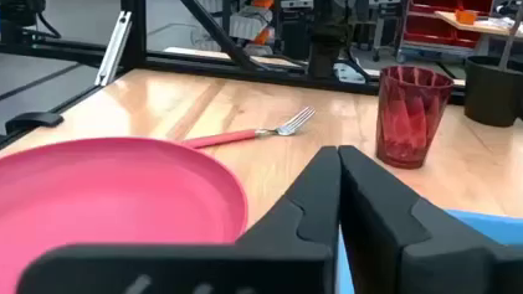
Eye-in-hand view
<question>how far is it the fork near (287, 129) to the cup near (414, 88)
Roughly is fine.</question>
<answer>That's roughly 19 centimetres.</answer>
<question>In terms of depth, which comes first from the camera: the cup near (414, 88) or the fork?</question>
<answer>The cup is nearer the lens.</answer>
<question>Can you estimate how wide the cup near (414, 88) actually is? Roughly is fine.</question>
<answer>Somewhere near 7 centimetres.</answer>
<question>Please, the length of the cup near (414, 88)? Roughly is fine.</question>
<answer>I'd say 13 centimetres.</answer>
